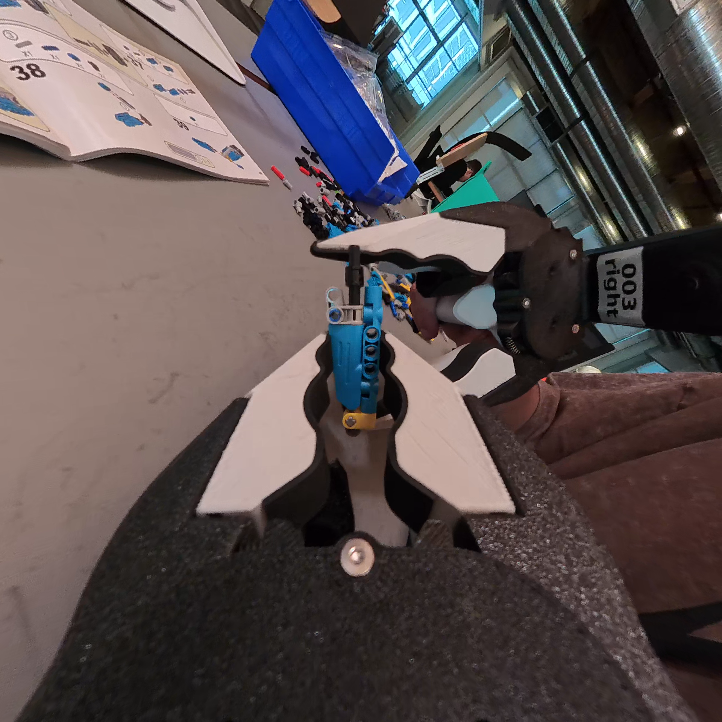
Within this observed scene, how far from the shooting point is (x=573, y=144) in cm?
487.8

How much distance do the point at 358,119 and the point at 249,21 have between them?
3.83 metres

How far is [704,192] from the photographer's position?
139.34 inches

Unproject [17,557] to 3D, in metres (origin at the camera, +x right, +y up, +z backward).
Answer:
(-0.096, -0.055, -0.085)

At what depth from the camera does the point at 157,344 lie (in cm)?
14.4

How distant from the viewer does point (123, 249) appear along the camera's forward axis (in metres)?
0.15

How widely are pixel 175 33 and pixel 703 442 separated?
63.4 cm

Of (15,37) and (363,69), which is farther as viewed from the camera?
(363,69)

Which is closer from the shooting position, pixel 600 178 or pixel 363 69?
pixel 363 69

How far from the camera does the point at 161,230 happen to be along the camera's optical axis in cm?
17.9

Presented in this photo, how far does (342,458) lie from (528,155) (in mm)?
1722

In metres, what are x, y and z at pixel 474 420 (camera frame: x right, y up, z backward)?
(0.032, -0.017, -0.085)

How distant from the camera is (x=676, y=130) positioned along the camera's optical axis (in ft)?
11.40

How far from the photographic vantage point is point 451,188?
2839mm

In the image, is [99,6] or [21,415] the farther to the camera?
[99,6]

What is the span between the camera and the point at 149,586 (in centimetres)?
5.1

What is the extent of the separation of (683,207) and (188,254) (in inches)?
227.68
